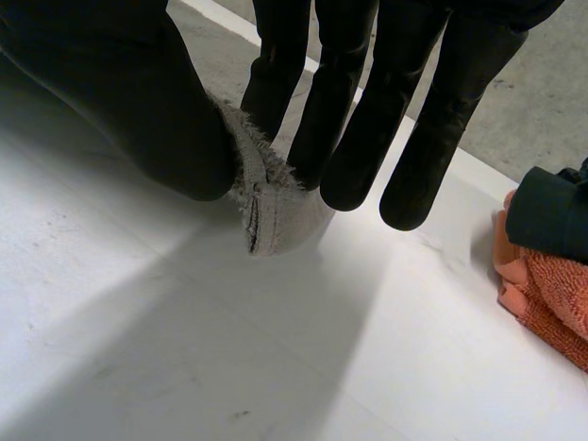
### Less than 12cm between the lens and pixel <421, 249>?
no

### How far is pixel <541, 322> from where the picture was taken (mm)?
235mm

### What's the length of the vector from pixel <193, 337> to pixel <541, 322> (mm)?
218mm

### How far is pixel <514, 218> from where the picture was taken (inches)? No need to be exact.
9in

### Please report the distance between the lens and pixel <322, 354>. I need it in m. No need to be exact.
0.16m

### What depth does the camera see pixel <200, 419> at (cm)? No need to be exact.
12cm

